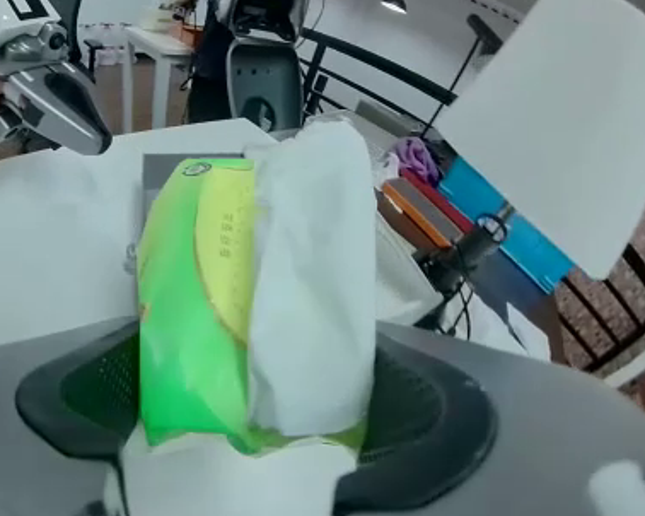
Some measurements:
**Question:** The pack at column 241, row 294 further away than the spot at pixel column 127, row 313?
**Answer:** no

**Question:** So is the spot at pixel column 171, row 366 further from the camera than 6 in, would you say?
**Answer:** no

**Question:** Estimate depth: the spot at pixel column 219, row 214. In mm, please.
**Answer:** 82 mm

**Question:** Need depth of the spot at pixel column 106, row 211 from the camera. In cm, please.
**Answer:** 22.4 cm

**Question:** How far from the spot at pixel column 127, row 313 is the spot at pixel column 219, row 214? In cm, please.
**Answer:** 18.2 cm

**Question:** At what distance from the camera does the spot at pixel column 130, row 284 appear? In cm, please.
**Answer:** 20.1 cm

